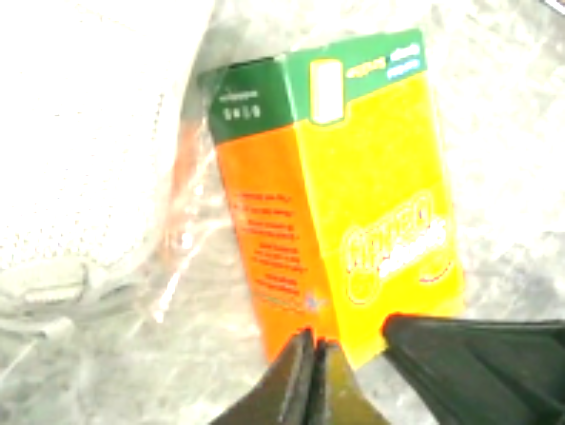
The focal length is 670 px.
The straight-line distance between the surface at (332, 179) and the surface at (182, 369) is 0.110 meters.
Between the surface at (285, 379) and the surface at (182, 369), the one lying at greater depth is the surface at (182, 369).
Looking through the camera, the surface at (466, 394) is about 0.255 meters away.
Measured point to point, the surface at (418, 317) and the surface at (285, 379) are 0.172 meters apart.
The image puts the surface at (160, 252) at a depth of 0.289 meters.
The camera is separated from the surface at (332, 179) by 0.253 meters.
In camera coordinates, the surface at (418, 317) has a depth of 0.274 meters.
